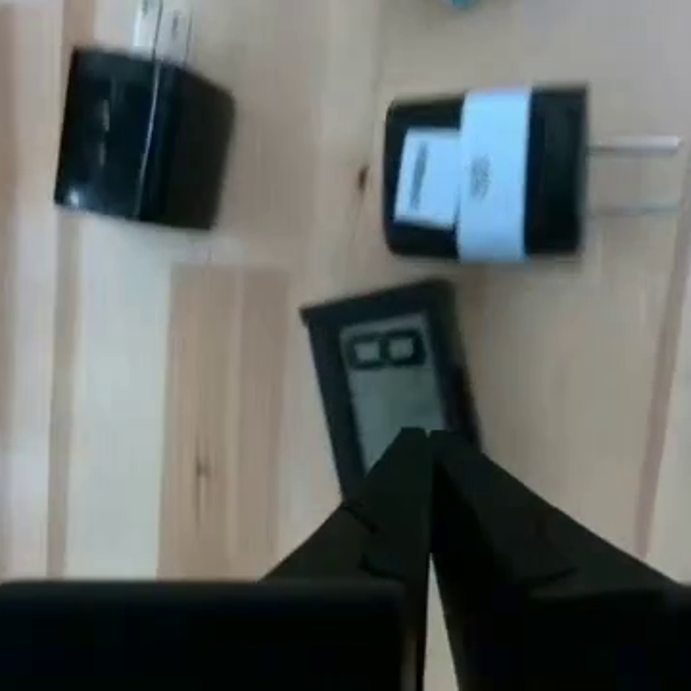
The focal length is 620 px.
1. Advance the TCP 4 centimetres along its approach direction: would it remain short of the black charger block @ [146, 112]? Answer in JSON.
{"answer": true}
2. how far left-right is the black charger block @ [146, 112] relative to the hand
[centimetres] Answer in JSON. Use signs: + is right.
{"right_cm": -6.3}
